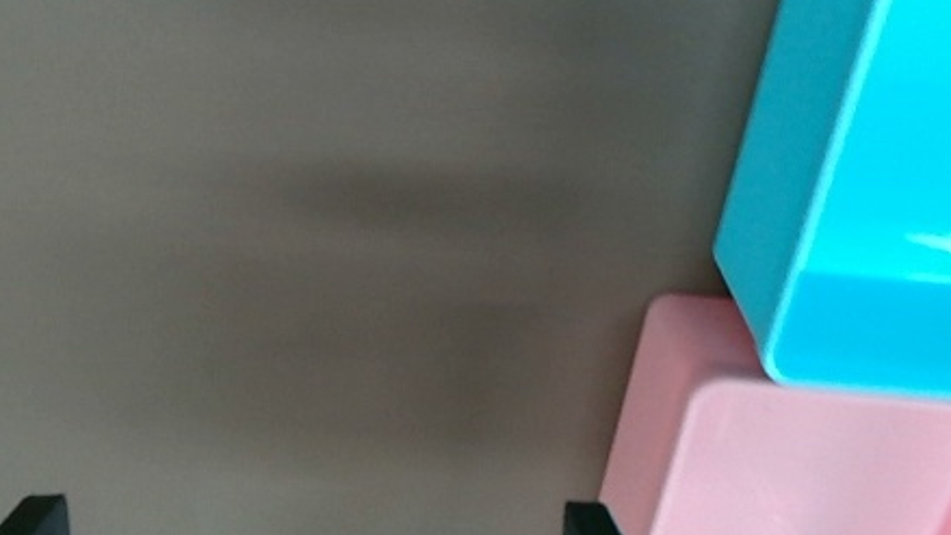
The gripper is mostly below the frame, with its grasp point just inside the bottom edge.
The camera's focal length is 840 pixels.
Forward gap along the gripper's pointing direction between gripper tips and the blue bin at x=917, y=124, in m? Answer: Roughly 0.269 m
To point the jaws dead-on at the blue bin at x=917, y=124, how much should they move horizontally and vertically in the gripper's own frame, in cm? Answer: 28.8 cm right, then 7.5 cm up
